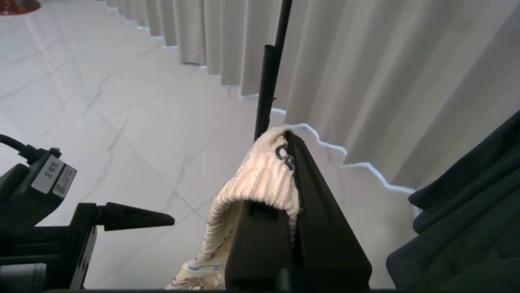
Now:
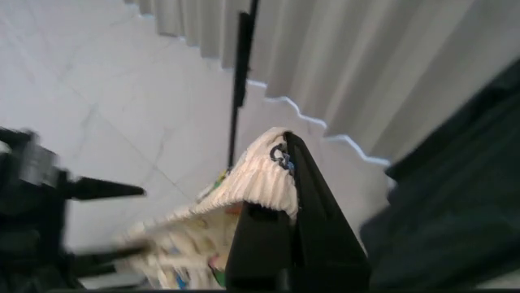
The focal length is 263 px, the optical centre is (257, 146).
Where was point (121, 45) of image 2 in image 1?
[147, 74]
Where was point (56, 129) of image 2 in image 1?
[83, 153]
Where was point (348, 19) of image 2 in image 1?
[368, 49]
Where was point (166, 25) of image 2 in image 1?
[190, 55]
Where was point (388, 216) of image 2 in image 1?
[421, 251]
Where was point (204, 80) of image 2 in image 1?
[224, 106]
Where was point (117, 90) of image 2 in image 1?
[141, 116]
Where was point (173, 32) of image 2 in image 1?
[195, 61]
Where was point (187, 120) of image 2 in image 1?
[207, 145]
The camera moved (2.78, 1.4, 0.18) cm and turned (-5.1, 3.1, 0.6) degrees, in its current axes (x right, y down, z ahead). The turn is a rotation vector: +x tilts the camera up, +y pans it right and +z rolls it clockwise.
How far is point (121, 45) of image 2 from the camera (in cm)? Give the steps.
Same point in image 1: (147, 74)
Lens distortion: small
Corrected for the turn = (147, 74) rotated by (5.1, -3.1, -0.6) degrees = (125, 47)
Parallax in x = 125 - 121 = 4 px, too small to triangulate
Depth by eye ≈ 169.2 cm
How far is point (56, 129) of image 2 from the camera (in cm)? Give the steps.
Same point in image 1: (83, 153)
Lens distortion: small
Corrected for the turn = (83, 153) rotated by (5.1, -3.1, -0.6) degrees = (61, 131)
Parallax in x = 61 - 56 = 5 px, too small to triangulate
Depth by eye ≈ 121.6 cm
